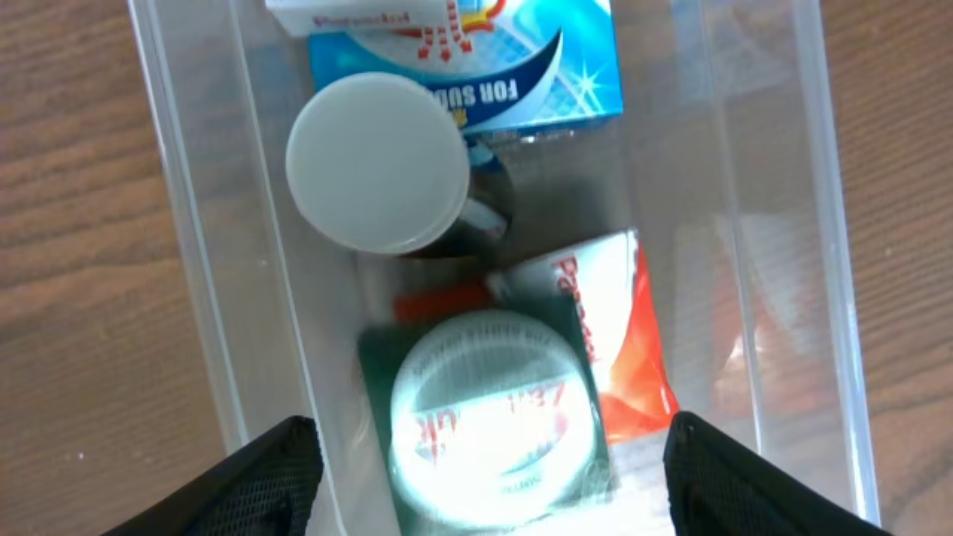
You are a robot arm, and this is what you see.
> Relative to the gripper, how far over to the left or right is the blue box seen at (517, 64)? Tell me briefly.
About 0.013 m to the right, I think.
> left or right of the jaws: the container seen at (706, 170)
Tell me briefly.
Pretty sure it's right.
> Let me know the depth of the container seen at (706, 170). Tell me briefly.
It's roughly 0.195 m from the lens.
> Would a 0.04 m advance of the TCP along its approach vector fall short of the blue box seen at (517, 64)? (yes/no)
Yes.
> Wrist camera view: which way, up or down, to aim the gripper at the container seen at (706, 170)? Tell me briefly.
Needs to go up.
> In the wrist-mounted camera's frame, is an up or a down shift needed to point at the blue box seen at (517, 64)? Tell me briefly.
In the picture, up.
